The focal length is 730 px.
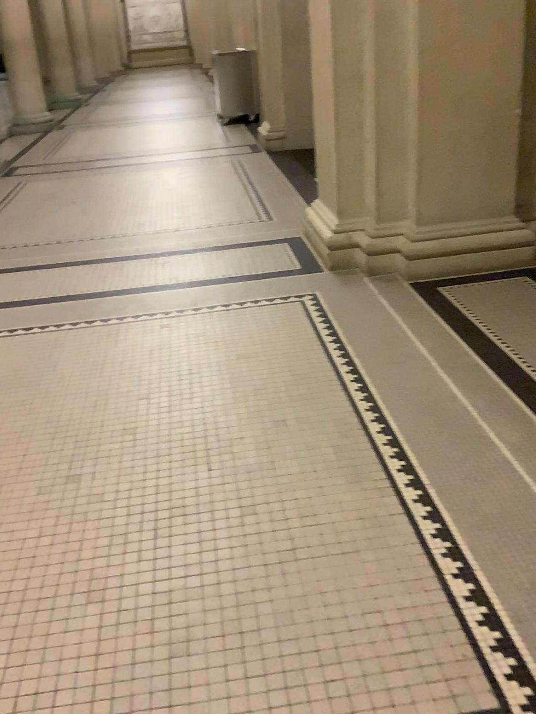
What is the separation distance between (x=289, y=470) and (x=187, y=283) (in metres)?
2.03

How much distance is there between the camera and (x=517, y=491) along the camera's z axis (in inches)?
86.6

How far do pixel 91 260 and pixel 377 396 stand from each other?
263cm

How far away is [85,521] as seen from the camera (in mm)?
2230

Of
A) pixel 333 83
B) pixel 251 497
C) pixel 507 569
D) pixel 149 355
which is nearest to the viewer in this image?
pixel 507 569

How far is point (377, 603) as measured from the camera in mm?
1841

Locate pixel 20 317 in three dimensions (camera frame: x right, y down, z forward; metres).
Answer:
(-1.34, -0.21, 3.92)

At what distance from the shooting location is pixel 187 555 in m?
2.06

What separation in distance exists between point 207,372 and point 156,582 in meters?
1.26

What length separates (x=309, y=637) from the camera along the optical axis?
176cm

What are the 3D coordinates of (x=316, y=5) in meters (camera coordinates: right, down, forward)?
(0.27, -1.95, 3.94)

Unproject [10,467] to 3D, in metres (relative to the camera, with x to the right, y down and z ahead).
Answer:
(-0.90, 0.39, 2.55)

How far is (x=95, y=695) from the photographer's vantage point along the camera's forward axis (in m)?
1.65

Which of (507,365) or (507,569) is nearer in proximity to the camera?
(507,569)

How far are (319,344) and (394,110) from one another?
1.42 m

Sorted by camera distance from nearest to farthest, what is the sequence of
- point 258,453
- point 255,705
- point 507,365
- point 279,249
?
point 255,705, point 258,453, point 507,365, point 279,249

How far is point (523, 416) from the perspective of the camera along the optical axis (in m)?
2.57

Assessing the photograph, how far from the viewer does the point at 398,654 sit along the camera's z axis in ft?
5.56

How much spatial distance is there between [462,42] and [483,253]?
3.59 feet

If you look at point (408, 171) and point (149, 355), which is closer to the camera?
point (149, 355)

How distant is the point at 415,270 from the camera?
13.0ft

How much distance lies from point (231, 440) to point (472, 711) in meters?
1.27

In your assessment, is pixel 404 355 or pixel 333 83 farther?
pixel 333 83
